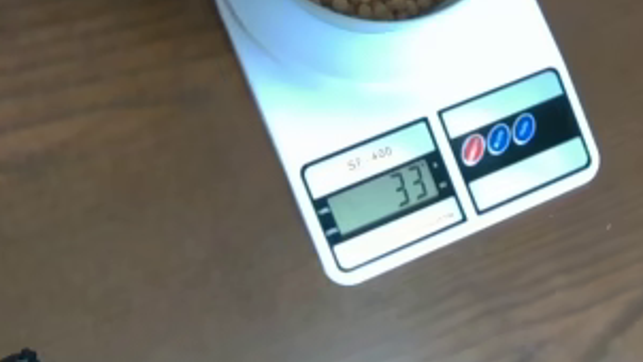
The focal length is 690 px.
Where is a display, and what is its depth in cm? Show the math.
Location: (401, 188)
Edge pixels: (335, 217), (431, 176)
Span in pixels = √((431 - 335)² + (217 - 176)²) = 104 px
Physical span ≈ 5.1 cm
Depth = focal length × physical span / span in pixels = 690 × 5.1 / 104 = 33.8 cm
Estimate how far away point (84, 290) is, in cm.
32.6
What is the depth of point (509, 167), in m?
0.350
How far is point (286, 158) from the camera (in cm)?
32.8
